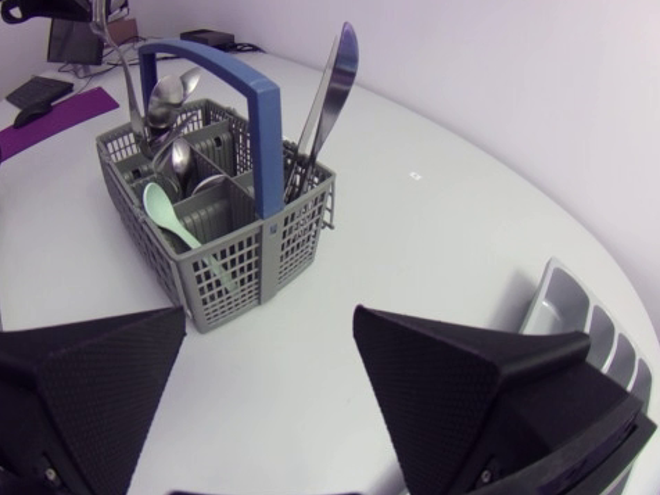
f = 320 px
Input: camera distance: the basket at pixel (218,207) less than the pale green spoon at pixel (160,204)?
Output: No
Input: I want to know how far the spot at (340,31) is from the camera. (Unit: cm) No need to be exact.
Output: About 72 centimetres.
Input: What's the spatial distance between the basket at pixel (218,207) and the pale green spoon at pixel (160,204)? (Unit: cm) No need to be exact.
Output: Roughly 5 centimetres in a straight line.
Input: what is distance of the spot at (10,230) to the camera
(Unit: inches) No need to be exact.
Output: The camera is 11 inches from the spot at (10,230).
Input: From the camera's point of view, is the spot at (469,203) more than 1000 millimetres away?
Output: No
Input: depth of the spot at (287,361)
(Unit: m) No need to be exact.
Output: It's about 0.27 metres away.
